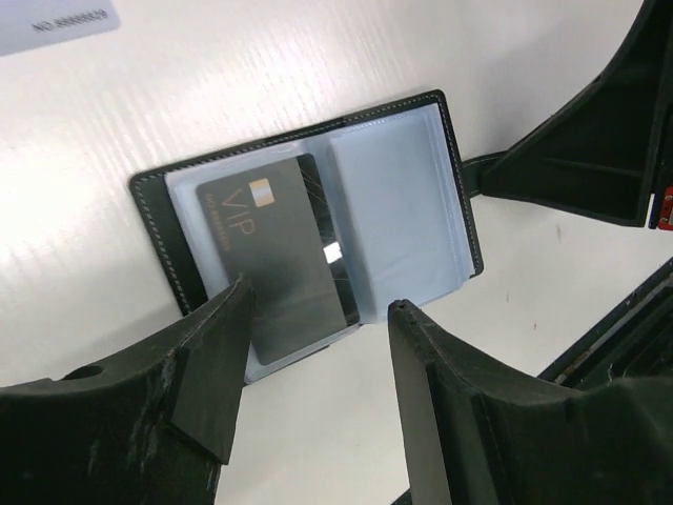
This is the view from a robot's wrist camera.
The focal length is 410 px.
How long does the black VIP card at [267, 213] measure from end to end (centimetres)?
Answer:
8.4 centimetres.
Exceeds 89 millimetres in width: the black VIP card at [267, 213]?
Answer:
No.
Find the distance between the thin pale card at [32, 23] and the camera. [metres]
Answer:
0.146 metres.
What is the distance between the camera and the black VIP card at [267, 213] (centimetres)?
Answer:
18.1 centimetres.
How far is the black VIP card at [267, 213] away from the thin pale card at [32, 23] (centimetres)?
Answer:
10.7 centimetres.
